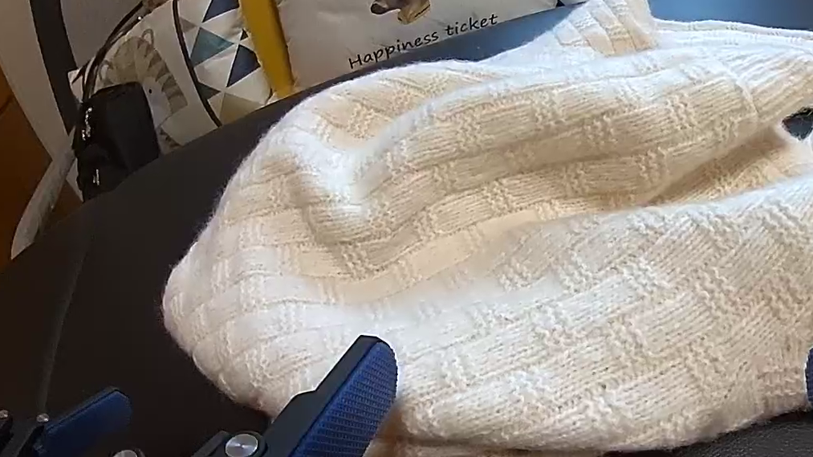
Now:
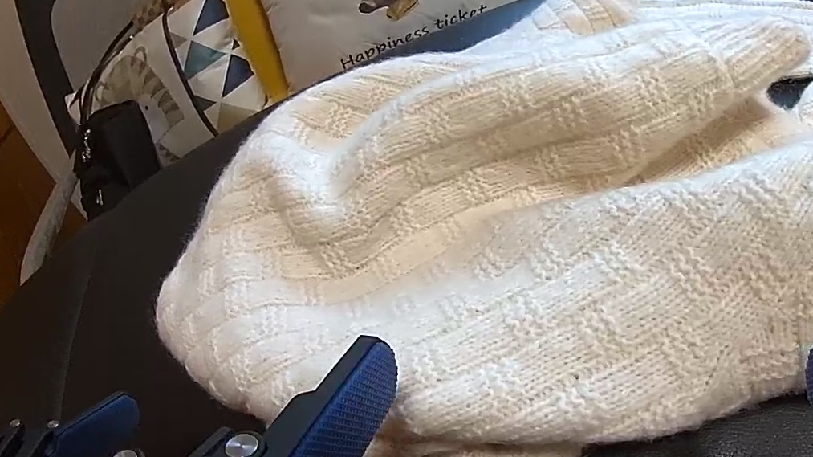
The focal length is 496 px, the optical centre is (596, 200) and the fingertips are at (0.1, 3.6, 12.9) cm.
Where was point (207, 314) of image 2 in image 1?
[220, 307]
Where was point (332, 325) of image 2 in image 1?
[354, 325]
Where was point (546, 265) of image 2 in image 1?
[575, 278]
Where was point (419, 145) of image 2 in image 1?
[448, 153]
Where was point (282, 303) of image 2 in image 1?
[301, 300]
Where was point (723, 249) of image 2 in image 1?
[746, 271]
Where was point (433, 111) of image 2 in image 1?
[465, 119]
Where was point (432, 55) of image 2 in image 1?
[457, 63]
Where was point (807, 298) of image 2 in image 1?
out of view
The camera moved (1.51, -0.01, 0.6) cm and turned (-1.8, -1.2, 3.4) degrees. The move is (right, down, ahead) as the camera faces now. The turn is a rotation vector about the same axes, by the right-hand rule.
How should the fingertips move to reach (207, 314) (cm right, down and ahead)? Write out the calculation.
Match in image 1: (220, 307)
Lens distortion: too large to triangulate
Depth ≈ 16.4 cm
Right of the camera ≈ -17.2 cm
Down from the camera ≈ 5.0 cm
From the fingertips = (right, down, depth) - fingertips = (-17.2, 5.0, 16.4) - (0.1, 3.6, 12.9) = (-17.3, 1.4, 3.5) cm
Between the fingers? no
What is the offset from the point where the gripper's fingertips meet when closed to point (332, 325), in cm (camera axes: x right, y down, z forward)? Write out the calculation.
Match in image 1: (354, 325)
Lens distortion: too large to triangulate
Depth ≈ 16.7 cm
Right of the camera ≈ -10.1 cm
Down from the camera ≈ 4.8 cm
From the fingertips = (right, down, depth) - fingertips = (-10.1, 4.8, 16.7) - (0.1, 3.6, 12.9) = (-10.2, 1.2, 3.8) cm
Between the fingers? no
